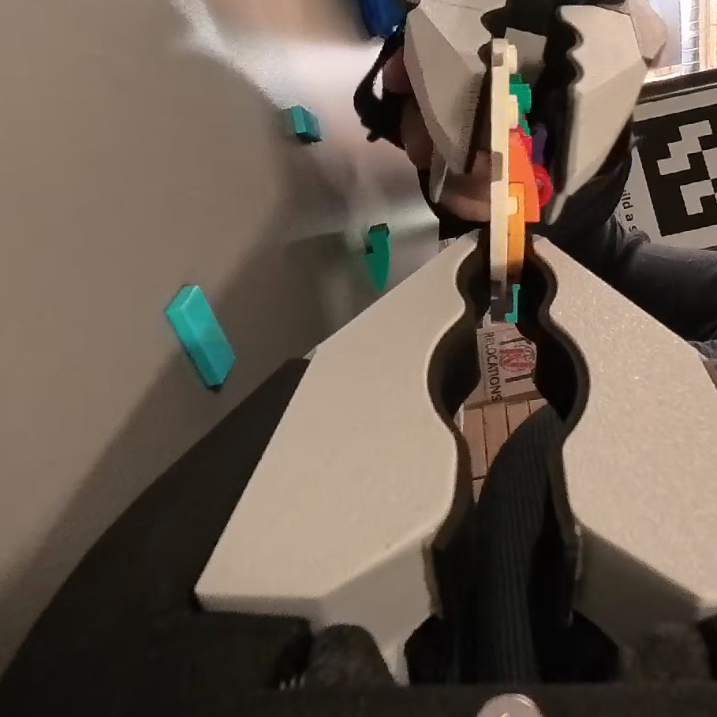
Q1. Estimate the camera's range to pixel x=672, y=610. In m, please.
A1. Its depth is about 0.061 meters.

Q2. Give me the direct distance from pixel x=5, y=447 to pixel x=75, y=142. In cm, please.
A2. ~4.4 centimeters

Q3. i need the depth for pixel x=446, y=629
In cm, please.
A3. Its depth is about 24.4 centimeters.

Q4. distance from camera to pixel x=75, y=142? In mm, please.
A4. Close to 100 millimeters.

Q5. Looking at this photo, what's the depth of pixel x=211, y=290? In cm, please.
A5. About 13.0 centimeters.

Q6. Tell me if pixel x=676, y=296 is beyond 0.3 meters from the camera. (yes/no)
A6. Yes

